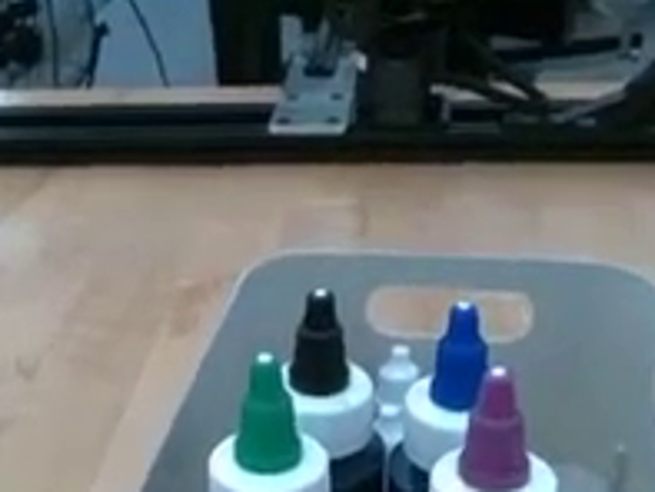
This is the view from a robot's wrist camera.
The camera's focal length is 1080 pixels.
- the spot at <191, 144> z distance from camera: 721 millimetres
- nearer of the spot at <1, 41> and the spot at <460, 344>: the spot at <460, 344>
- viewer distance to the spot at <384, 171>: 702 millimetres
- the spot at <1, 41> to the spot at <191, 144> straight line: 2820 millimetres
